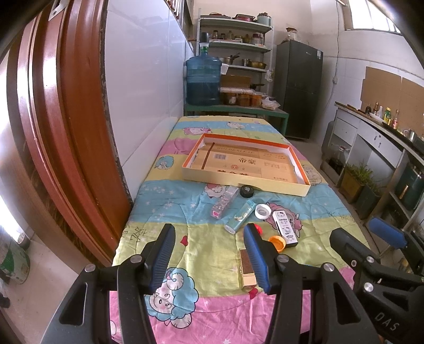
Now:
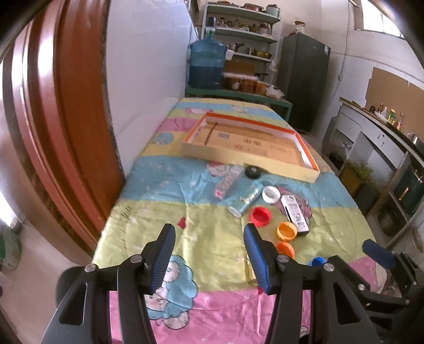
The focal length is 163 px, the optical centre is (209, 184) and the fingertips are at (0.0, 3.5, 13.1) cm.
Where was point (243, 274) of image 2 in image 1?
[237, 282]
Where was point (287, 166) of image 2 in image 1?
[278, 183]
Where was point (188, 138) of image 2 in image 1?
[187, 161]
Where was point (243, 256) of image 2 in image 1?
[237, 267]
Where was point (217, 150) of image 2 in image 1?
[214, 173]
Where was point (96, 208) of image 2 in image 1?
[108, 229]
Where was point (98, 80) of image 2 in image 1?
[102, 114]
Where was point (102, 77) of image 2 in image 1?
[105, 114]
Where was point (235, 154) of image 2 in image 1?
[231, 175]
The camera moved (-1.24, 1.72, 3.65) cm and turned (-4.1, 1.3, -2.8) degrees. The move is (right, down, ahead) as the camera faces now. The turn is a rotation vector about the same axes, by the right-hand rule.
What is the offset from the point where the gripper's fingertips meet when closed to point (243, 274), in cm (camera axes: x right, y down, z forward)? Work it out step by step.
In image 1: (237, 282)
Lens distortion: too large to triangulate
Depth ≈ 16.7 cm
Right of the camera ≈ 3.9 cm
Down from the camera ≈ 10.5 cm
From the fingertips = (right, down, depth) − fingertips = (3.9, 10.5, 16.7) − (0.0, 3.5, 13.1) = (3.9, 7.0, 3.6) cm
Between the fingers? no
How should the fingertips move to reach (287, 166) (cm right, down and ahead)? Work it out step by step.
In image 1: (278, 183)
Lens distortion: too large to triangulate
Depth ≈ 29.9 cm
Right of the camera ≈ 15.5 cm
Down from the camera ≈ -3.7 cm
From the fingertips = (right, down, depth) − fingertips = (15.5, -3.7, 29.9) − (0.0, 3.5, 13.1) = (15.5, -7.2, 16.8) cm
Between the fingers? no
